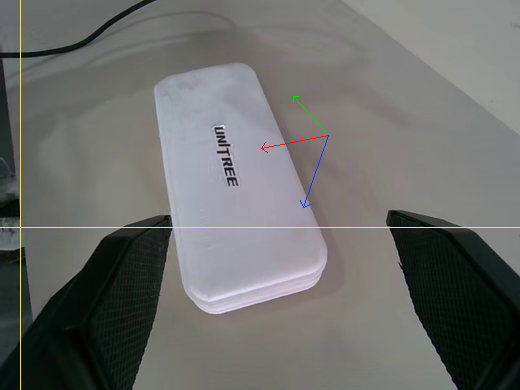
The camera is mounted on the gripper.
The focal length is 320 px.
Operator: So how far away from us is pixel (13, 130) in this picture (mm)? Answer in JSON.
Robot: {"answer_mm": 297}
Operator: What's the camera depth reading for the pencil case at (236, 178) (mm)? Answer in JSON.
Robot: {"answer_mm": 211}
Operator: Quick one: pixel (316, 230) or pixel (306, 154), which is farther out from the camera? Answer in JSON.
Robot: {"answer": "pixel (306, 154)"}
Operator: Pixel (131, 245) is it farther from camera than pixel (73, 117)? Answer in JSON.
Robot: {"answer": false}
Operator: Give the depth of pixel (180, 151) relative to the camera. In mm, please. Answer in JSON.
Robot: {"answer_mm": 223}
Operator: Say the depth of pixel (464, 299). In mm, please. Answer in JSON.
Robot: {"answer_mm": 66}
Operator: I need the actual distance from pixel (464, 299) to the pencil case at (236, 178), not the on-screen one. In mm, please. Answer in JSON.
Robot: {"answer_mm": 159}
